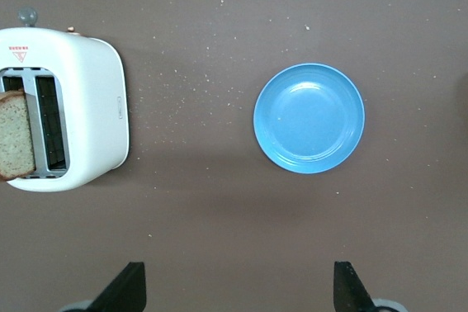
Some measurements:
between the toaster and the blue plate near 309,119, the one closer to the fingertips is the toaster.
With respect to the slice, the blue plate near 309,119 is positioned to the right in the frame.
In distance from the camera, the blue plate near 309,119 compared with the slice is farther.
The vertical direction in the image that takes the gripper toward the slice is up.
